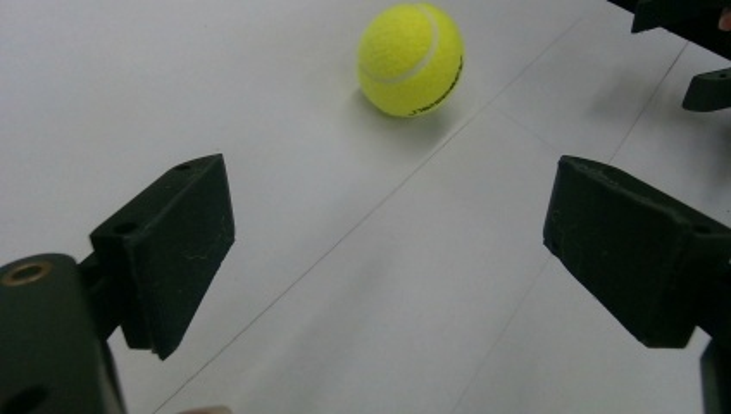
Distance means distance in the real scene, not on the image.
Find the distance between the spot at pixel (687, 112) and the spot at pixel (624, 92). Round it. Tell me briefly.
Just about 5 cm.
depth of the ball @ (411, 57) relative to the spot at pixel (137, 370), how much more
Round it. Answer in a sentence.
It's 5 cm farther away.
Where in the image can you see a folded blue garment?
I'd need a view that shows the folded blue garment, and this one doesn't.
